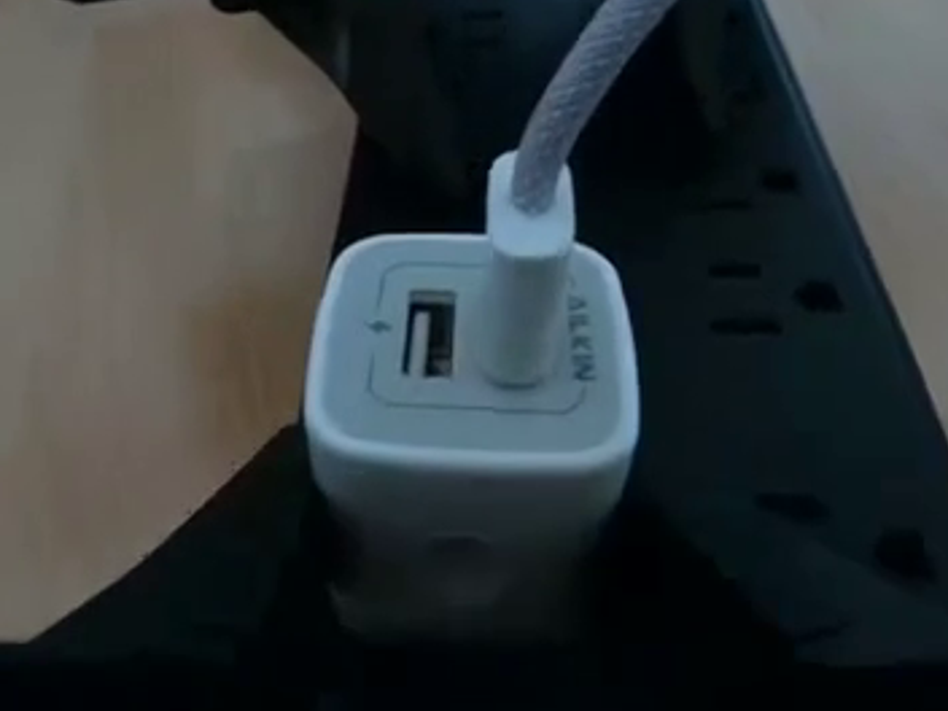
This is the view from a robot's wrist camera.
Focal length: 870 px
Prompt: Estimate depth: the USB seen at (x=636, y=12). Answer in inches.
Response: Estimated at 3.1 inches.

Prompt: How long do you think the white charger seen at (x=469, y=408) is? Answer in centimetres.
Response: 4.6 centimetres.

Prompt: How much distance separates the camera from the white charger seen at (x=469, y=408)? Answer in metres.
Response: 0.083 metres or so.

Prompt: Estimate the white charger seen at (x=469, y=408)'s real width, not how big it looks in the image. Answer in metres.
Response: Maybe 0.032 metres.

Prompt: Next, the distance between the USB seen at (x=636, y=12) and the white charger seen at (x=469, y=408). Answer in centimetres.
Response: 4.0 centimetres

